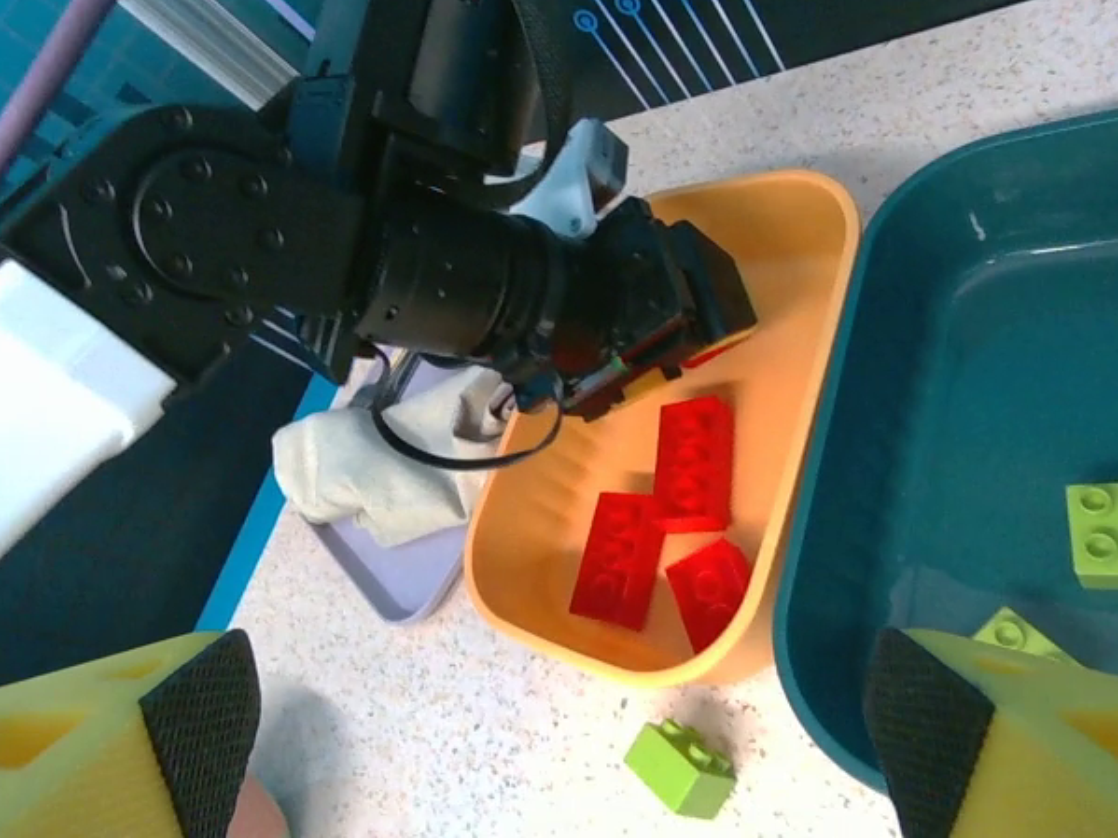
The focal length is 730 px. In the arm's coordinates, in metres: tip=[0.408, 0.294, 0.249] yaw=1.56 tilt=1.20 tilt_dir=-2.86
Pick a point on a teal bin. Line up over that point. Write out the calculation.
Teal bin: at (958, 409)
Spot straight below the gripper: (986, 833)
Gap right in the image ≈ 0.042 m (measured parallel to the ground, though from here the point appears left of the landing spot)
Gap up in the image ≈ 0.152 m
Image right, in the arm's axes = (cos(yaw), sin(yaw)) = (cos(1.56), sin(1.56)) = (0.011, 1.000)
Image up, in the arm's axes = (-sin(yaw), cos(yaw)) = (-1.000, 0.011)
Move = gap right × image right + gap up × image up = 0.042 × (0.011, 1.000) + 0.152 × (-1.000, 0.011) = (-0.152, 0.044) m
Goal = tip + move = (0.408, 0.294) + (-0.152, 0.044) = (0.256, 0.338) m
Length of the move = √((-0.152)² + 0.044²) = 0.158 m
Lined up to begin with (within 0.02 m)? 0.158 ≥ 0.02, so no
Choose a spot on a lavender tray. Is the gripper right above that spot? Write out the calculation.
Lavender tray: at (407, 577)
Spot straight below the gripper: (986, 833)
Gap right in the image ≈ -0.297 m
Gap up in the image ≈ 0.169 m
Image right, in the arm's axes = (cos(yaw), sin(yaw)) = (cos(1.56), sin(1.56)) = (0.011, 1.000)
Image up, in the arm's axes = (-sin(yaw), cos(yaw)) = (-1.000, 0.011)
Move = gap right × image right + gap up × image up = -0.297 × (0.011, 1.000) + 0.169 × (-1.000, 0.011) = (-0.172, -0.295) m
Goal = tip + move = (0.408, 0.294) + (-0.172, -0.295) = (0.236, -0.001) m
Length of the move = √((-0.172)² + (-0.295)²) = 0.341 m
Lined up (within 0.02 m)? 0.341 ≥ 0.02, so no
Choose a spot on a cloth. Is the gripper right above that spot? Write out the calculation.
Cloth: at (370, 465)
Spot straight below the gripper: (986, 833)
Gap right in the image ≈ -0.295 m
Gap up in the image ≈ 0.233 m
Image right, in the arm's axes = (cos(yaw), sin(yaw)) = (cos(1.56), sin(1.56)) = (0.011, 1.000)
Image up, in the arm's axes = (-sin(yaw), cos(yaw)) = (-1.000, 0.011)
Move = gap right × image right + gap up × image up = -0.295 × (0.011, 1.000) + 0.233 × (-1.000, 0.011) = (-0.236, -0.292) m
Goal = tip + move = (0.408, 0.294) + (-0.236, -0.292) = (0.172, 0.002) m
Length of the move = √((-0.236)² + (-0.292)²) = 0.375 m
Lined up (within 0.02 m)? 0.375 ≥ 0.02, so no
